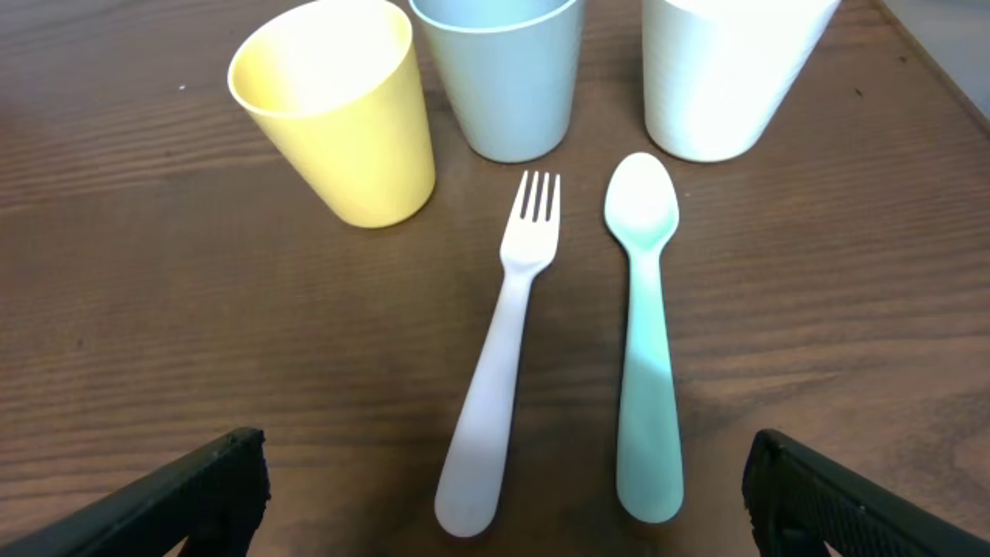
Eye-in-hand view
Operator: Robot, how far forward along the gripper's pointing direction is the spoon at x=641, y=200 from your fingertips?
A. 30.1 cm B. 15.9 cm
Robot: B
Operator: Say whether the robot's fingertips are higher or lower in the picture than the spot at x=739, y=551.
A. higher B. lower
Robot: A
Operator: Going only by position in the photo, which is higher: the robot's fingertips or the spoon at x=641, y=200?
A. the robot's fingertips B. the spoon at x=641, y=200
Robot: B
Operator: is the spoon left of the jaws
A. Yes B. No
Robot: B
